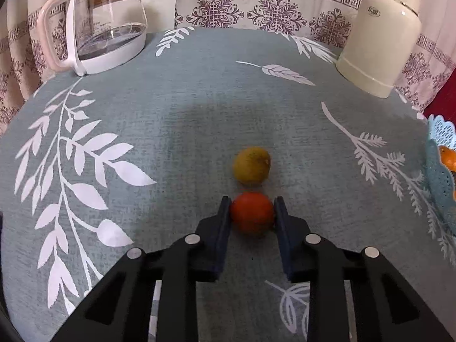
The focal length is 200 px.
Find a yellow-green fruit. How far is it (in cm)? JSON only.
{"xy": [252, 163], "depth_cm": 13.0}
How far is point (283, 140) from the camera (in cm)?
17.4
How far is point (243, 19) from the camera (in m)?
0.400
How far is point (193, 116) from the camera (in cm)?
17.6
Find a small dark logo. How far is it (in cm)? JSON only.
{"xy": [373, 11], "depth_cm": 20.4}
